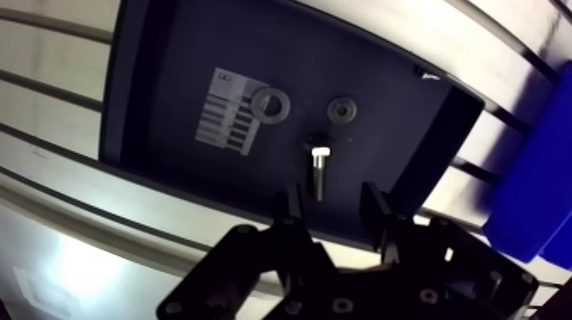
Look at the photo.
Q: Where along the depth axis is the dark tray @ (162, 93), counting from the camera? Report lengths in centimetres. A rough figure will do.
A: That's 19cm.
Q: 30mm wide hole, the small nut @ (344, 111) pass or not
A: Yes
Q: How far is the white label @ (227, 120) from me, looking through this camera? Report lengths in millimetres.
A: The depth is 199mm.
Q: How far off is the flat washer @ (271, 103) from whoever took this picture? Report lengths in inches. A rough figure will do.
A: About 8in from the camera.
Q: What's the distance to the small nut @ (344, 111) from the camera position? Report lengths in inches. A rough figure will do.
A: Approximately 8in.
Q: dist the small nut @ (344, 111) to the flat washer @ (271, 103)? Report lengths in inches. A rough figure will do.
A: Somewhere around 2in.
